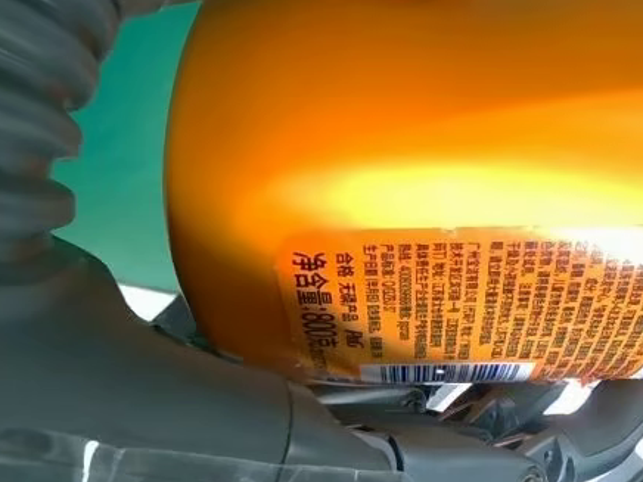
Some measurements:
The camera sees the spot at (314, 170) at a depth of 3.4 inches.
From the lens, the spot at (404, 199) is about 3.3 inches away.
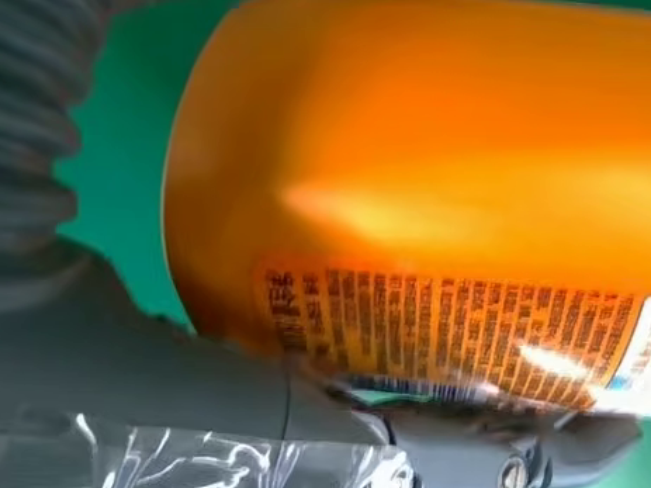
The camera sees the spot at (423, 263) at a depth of 3.7 inches.
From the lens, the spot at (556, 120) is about 3.6 inches away.
